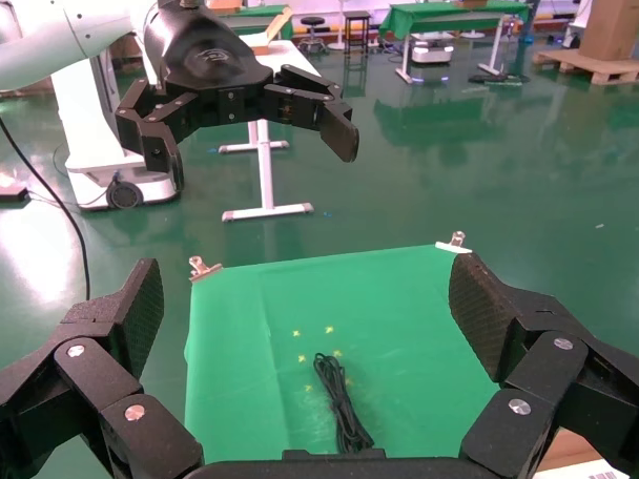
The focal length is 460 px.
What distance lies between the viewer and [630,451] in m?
0.098

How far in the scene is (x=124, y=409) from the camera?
0.080 meters

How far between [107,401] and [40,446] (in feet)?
0.080

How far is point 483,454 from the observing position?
0.073 m

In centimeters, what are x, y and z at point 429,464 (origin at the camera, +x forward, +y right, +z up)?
(7.0, 1.6, -3.4)

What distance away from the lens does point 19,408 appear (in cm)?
8.5

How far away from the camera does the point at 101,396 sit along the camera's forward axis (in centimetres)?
8.3

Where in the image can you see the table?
(248,347)

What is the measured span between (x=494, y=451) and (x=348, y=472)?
0.024 metres

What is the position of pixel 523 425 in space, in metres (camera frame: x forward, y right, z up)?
(0.079, 0.034, -0.031)

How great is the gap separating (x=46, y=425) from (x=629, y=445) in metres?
0.120

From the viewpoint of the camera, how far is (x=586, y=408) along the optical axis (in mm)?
100

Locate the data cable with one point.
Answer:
[343,403]

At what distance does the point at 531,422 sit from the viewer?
3.15 inches

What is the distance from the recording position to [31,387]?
0.291 ft

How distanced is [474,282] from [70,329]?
0.360ft
